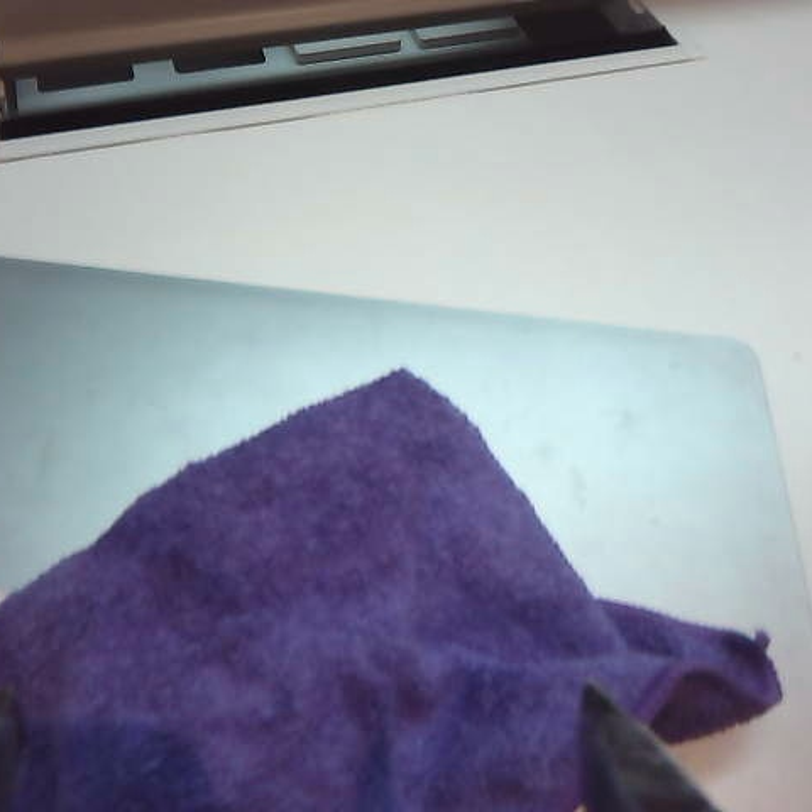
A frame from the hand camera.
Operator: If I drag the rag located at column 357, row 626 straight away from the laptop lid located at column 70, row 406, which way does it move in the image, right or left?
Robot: right
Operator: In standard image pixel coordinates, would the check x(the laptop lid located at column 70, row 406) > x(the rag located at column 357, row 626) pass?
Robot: no
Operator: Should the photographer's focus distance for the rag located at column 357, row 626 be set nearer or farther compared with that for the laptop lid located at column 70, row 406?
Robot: nearer
